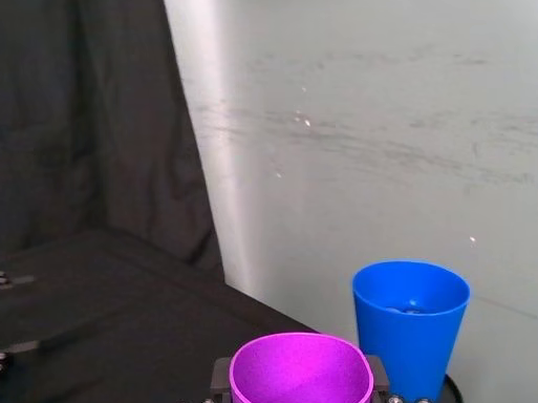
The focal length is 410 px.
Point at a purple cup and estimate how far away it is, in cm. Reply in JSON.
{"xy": [302, 386], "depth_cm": 17.1}
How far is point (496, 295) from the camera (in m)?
0.591
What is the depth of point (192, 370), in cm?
43.6
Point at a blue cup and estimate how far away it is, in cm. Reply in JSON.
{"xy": [409, 302], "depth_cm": 25.9}
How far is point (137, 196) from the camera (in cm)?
87.8
